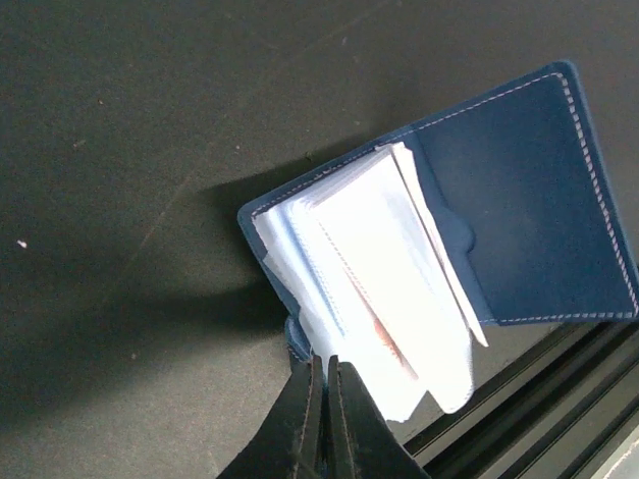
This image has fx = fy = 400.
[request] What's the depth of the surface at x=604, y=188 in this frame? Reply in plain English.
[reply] The estimated depth of the surface at x=604, y=188 from the camera is 132 mm.
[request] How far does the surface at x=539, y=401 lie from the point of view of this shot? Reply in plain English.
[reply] The estimated depth of the surface at x=539, y=401 from the camera is 231 mm.
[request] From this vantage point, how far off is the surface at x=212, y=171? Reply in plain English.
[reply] The surface at x=212, y=171 is at a depth of 150 mm.
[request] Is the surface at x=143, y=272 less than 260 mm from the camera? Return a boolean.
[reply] true
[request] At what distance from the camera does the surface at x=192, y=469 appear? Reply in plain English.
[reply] The distance from the camera to the surface at x=192, y=469 is 143 mm.
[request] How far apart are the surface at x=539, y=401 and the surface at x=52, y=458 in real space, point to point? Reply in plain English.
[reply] In the real scene, the surface at x=539, y=401 and the surface at x=52, y=458 are separated by 241 mm, point to point.
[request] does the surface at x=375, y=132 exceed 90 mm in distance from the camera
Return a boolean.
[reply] true
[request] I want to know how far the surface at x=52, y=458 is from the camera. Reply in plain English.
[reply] The estimated depth of the surface at x=52, y=458 from the camera is 125 mm.
